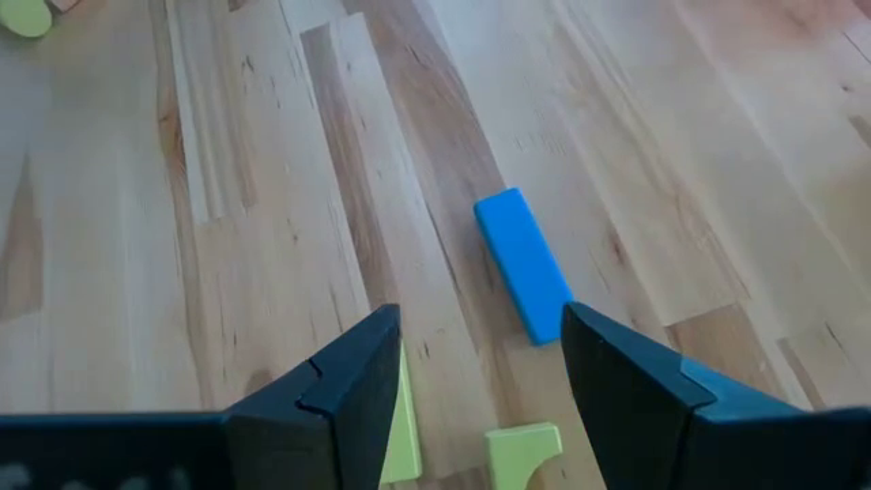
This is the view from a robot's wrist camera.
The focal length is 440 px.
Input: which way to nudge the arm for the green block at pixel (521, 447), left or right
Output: right
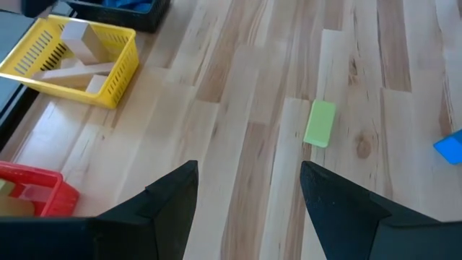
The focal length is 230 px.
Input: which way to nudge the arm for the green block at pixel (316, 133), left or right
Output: right
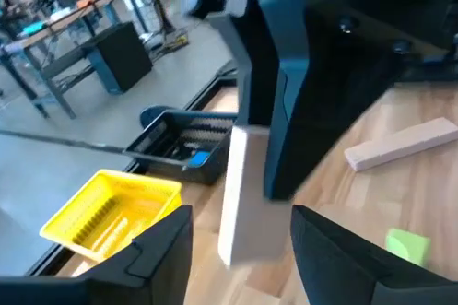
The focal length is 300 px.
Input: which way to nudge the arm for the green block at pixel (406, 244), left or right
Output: right
